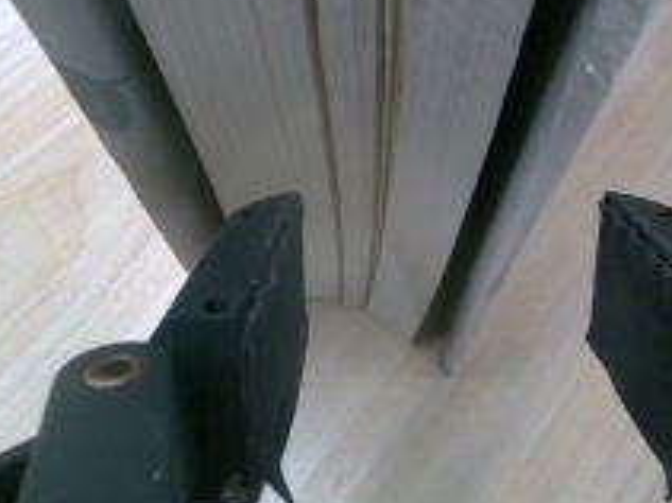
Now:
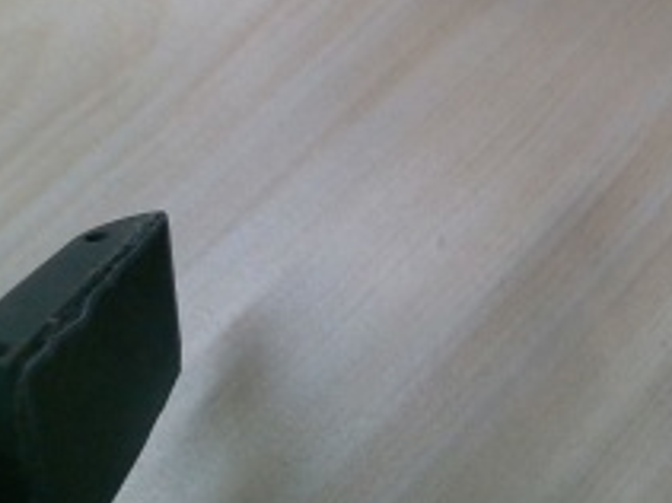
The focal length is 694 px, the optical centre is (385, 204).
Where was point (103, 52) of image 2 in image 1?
[41, 259]
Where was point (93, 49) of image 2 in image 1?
[33, 257]
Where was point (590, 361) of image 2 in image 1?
[422, 466]
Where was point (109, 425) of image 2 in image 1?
on the gripper
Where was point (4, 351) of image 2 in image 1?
on the gripper
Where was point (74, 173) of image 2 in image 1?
[23, 360]
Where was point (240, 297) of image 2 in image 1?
hidden
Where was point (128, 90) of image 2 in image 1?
[62, 288]
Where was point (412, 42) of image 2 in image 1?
hidden
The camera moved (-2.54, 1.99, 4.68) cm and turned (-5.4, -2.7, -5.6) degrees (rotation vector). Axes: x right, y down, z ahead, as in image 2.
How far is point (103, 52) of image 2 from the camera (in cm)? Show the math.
Same point in image 1: (41, 259)
Lens distortion: small
Without the rotation = (41, 259) rotated by (5.4, 2.7, 5.6) degrees = (81, 162)
Disparity in y = 162 - 52 = 110 px
Pixels from centre = 162 - 204 = -42 px
Depth = (focal length · move down - pixels from centre · move ahead) / disparity = (694 · 1.99 - (-42) · 4.68) / 110 = (1381.06 - (-196.56)) / 110 = 1577.62 / 110 = 14.3 cm
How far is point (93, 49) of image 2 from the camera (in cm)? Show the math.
Same point in image 1: (33, 257)
Lens distortion: small
Without the rotation = (33, 257) rotated by (5.4, 2.7, 5.6) degrees = (73, 159)
Disparity in y = 159 - 49 = 110 px
Pixels from centre = 159 - 204 = -45 px
Depth = (focal length · move down - pixels from centre · move ahead) / disparity = (694 · 1.99 - (-45) · 4.68) / 110 = (1381.06 - (-210.6)) / 110 = 1591.66 / 110 = 14.5 cm
